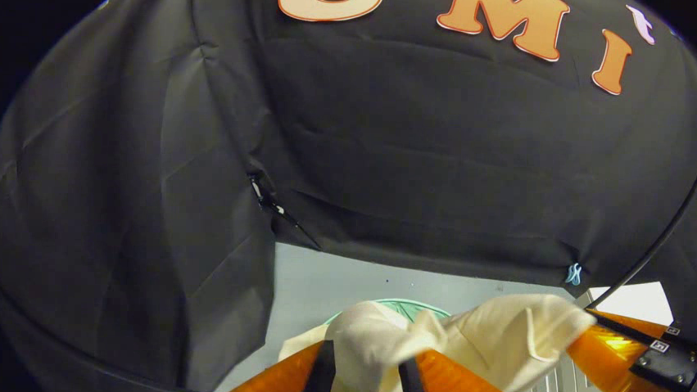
Is the point at 441,128 nearer the camera than the grey floor @ 320,291, or is it the reverse?
Answer:
The point at 441,128.
I want to know how far the point at 354,138 is from the camera. In mm, please. A rough figure will do.
Answer:
Around 849 mm.
How far does the camera sit from the point at 363,251? In mm, please. A rough figure will do.
Answer:
Around 1212 mm.
How far back from the lens is the point at 370,79? In mm, please. A rough figure will do.
Answer:
Around 693 mm.
How far does the point at 408,202 lie from the point of view of this shot? In mm, please. A rough figure will do.
Answer:
Around 969 mm.
how far the point at 370,79 from the grey floor @ 320,291
In mm, please. A rough figure will do.
Answer:
Around 983 mm.
Would the point at 547,151 be more than 550 mm from the camera in this shot? Write 1 for yes and 0 for no.
Answer:
1
